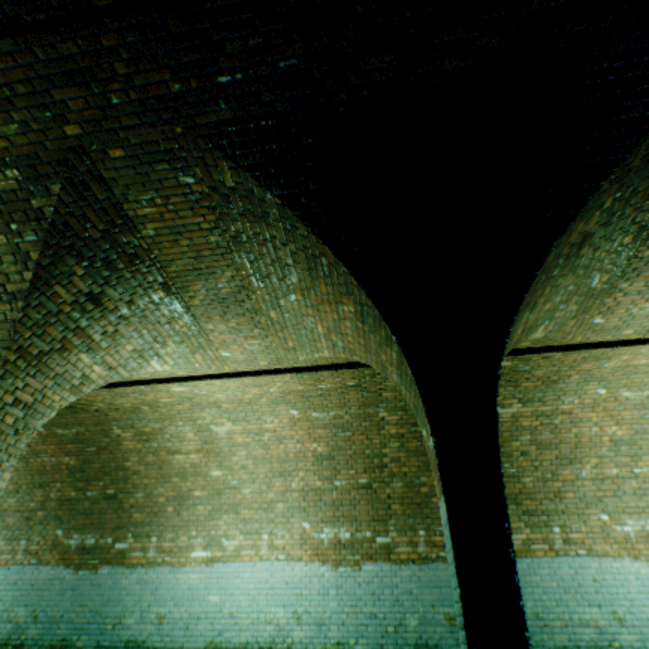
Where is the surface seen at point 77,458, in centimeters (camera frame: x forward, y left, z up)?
(905, 496, -268)

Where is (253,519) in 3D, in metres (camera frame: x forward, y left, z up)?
(8.60, 1.35, -3.67)

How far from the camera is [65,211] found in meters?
4.36

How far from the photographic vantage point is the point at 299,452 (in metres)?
8.65

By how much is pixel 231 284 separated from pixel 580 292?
4014 millimetres

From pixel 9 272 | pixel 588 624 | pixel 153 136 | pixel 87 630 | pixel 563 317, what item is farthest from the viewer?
pixel 87 630

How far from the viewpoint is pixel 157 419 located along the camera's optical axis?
8568 mm

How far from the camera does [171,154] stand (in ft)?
13.4

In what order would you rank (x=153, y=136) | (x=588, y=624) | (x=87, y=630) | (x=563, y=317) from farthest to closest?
(x=87, y=630) > (x=588, y=624) > (x=563, y=317) > (x=153, y=136)

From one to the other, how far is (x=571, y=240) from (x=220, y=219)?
10.6 ft

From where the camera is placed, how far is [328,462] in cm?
863

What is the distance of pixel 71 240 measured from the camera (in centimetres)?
459

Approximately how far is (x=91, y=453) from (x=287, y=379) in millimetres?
4657

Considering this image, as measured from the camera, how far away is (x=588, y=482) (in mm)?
8186

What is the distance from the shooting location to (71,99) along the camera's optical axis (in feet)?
11.6

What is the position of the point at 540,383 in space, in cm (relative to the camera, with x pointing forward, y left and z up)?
(782, -342, -98)

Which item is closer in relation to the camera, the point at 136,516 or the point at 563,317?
the point at 563,317

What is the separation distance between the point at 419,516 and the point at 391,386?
2553 millimetres

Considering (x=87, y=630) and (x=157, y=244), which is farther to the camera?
(x=87, y=630)

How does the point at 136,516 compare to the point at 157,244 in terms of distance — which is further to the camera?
the point at 136,516

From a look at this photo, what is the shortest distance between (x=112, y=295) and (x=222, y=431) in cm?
408

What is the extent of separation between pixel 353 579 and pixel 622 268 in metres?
6.19

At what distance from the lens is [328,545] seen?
8262mm
